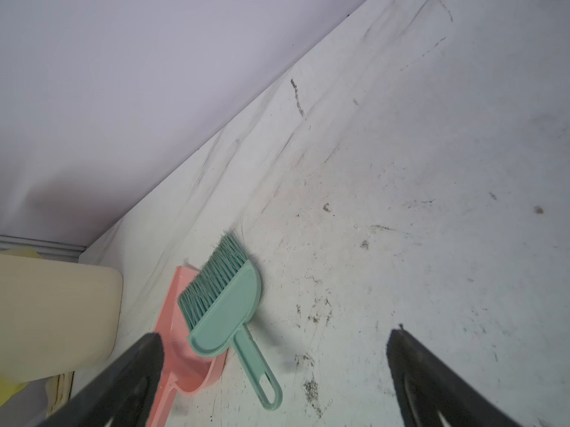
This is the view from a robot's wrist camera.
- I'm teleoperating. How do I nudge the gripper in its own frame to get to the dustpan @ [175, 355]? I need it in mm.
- left: 138 millimetres, down: 251 millimetres, forward: 161 millimetres
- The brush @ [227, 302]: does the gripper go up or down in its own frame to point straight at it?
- down
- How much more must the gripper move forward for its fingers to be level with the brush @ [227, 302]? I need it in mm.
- 148 millimetres
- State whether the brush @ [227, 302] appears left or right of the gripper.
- left
